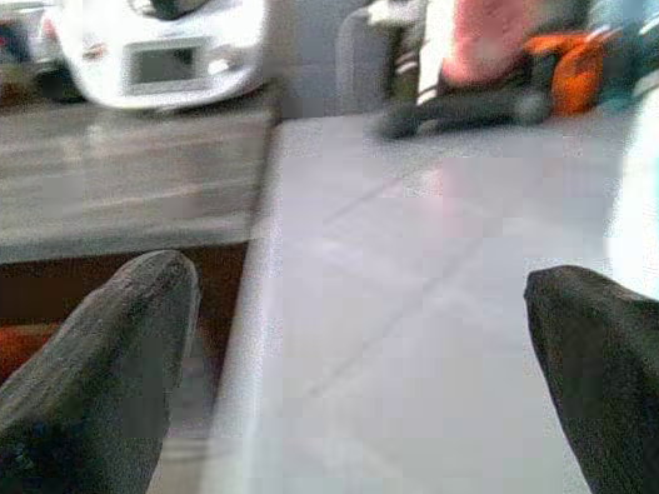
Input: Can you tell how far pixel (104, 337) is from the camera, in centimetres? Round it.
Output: approx. 7 centimetres
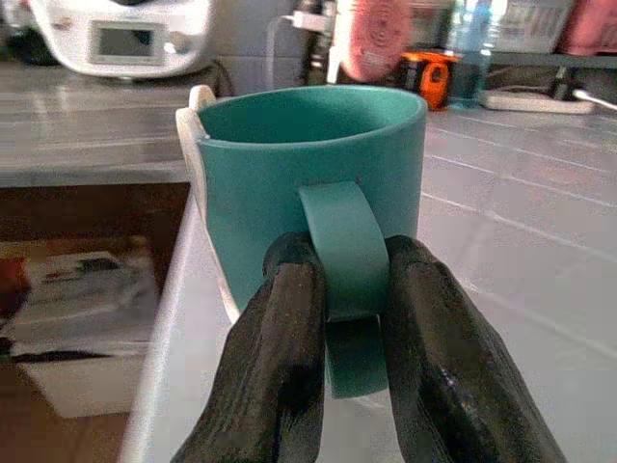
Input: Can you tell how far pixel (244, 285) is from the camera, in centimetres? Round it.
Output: approx. 12 centimetres
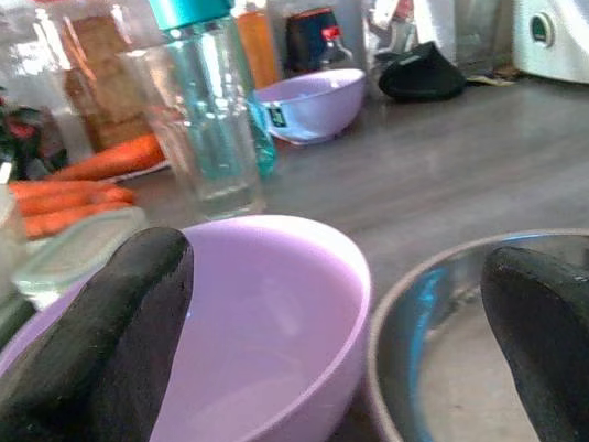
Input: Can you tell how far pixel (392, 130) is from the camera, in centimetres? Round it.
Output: approx. 51 centimetres
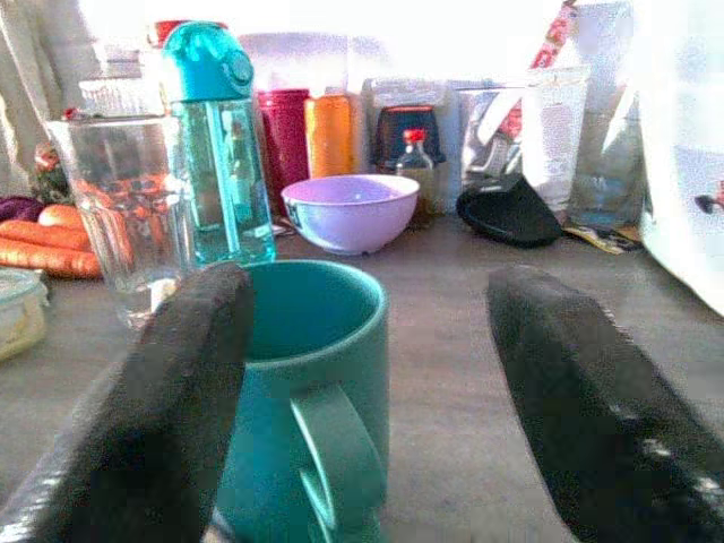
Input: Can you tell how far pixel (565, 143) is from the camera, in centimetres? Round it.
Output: approx. 49 centimetres
